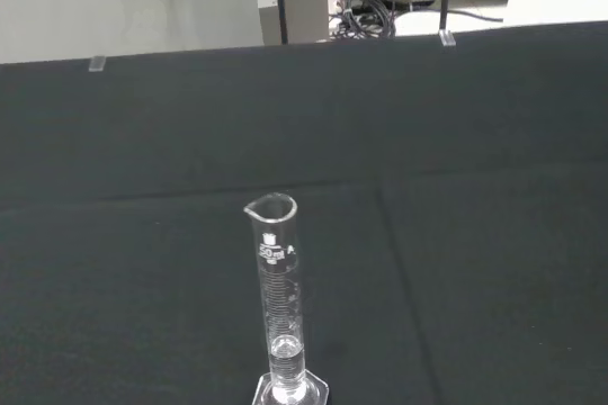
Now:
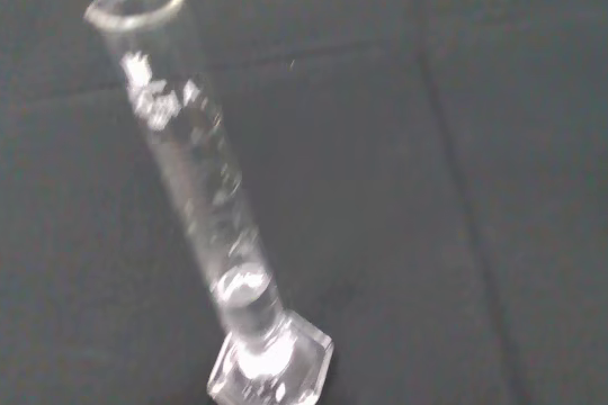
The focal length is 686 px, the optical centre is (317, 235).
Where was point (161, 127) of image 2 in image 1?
[272, 263]
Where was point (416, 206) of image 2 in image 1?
[379, 297]
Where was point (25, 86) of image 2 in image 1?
[88, 188]
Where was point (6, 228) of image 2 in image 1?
[92, 298]
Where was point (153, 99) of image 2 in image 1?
[272, 252]
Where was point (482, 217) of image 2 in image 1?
[421, 307]
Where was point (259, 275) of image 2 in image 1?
[296, 340]
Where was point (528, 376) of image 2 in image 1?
out of view
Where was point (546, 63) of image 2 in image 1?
[463, 203]
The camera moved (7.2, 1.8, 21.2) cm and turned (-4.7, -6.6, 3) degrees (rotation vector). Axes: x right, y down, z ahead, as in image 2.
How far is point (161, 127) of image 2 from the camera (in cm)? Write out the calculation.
Same point in image 1: (272, 263)
Lens distortion: small
With the camera's turn undone = (272, 263) rotated by (4.7, 6.6, -3) degrees = (351, 207)
Shift in x = 351 - 161 = 190 px
Pixels from centre = 351 - 317 = 34 px
Depth = (focal length * move right - pixels from centre * move ahead) / shift = (686 * 7.2 - 34 * 21.2) / 190 = (4939.2 - 720.8) / 190 = 4218.4 / 190 = 22.2 cm
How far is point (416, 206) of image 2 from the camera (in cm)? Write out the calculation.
Same point in image 1: (379, 297)
Lens distortion: small
With the camera's turn undone = (379, 297) rotated by (4.7, 6.6, -3) degrees = (461, 236)
Shift in x = 461 - 416 = 45 px
Pixels from centre = 461 - 317 = 144 px
Depth = (focal length * move right - pixels from centre * move ahead) / shift = (686 * 7.2 - 144 * 21.2) / 45 = (4939.2 - 3052.8) / 45 = 1886.4 / 45 = 41.9 cm
